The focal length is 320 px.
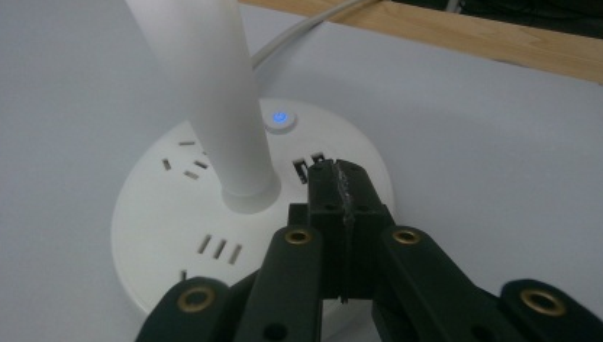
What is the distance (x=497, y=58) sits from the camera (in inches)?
10.11

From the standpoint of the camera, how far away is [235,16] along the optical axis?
0.235 feet

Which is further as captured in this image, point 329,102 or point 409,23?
point 409,23

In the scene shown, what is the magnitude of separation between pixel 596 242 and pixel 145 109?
255mm

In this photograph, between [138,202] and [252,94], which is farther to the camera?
[138,202]

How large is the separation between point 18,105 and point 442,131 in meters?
0.282

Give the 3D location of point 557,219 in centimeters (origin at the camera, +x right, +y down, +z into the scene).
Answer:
(12.0, 2.3, 14.7)

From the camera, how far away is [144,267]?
11.3 centimetres

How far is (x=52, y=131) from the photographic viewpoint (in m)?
0.201

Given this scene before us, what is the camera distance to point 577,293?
127 mm

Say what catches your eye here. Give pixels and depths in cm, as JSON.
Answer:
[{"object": "stem", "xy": [212, 92], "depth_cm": 7.9}, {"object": "small button", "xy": [280, 118], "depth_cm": 15.1}]

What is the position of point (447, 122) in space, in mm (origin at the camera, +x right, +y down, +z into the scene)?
(87, -29, 188)

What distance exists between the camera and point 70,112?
0.211 m

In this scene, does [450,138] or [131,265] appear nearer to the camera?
[131,265]

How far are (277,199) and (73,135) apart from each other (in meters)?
0.156

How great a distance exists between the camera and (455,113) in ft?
0.629

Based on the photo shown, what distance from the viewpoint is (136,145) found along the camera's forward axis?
0.189 meters

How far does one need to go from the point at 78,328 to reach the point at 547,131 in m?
0.255
